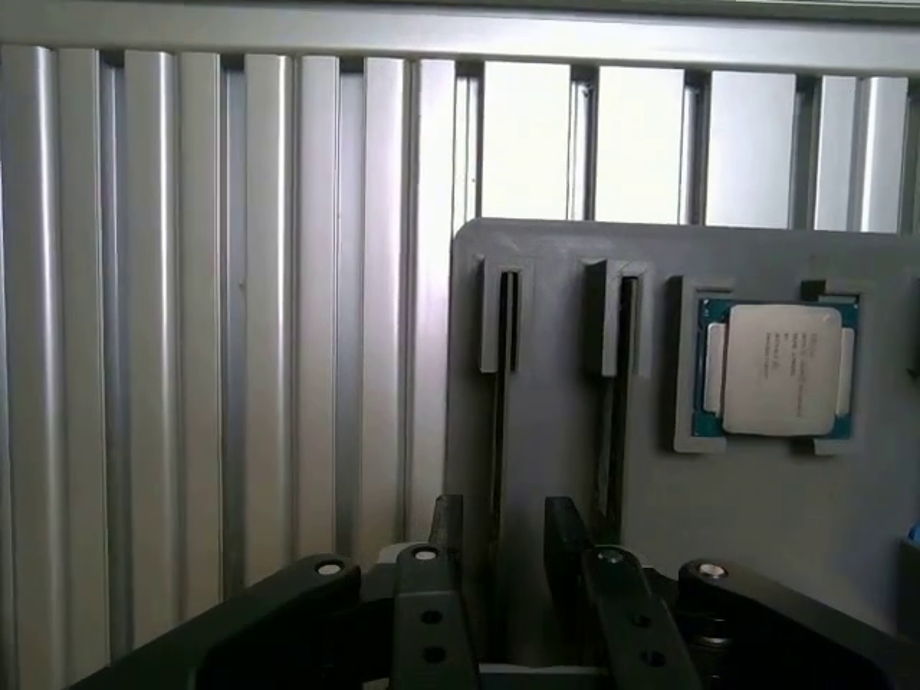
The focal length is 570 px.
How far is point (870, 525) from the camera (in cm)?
19.8
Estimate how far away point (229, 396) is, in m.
0.198
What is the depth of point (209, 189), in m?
0.192
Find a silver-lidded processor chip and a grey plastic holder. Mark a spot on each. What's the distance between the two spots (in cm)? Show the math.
Silver-lidded processor chip: pixel (784, 345), depth ≈ 18.0 cm
Grey plastic holder: pixel (572, 329), depth ≈ 19.2 cm
Offset in the image plane ≈ 6.6 cm
Depth offset = 19.2 − 18.0 = 1.2 cm
Total distance = √(offset in the image plane² + depth offset²) = √(6.6² + 1.2²) = 6.7 cm
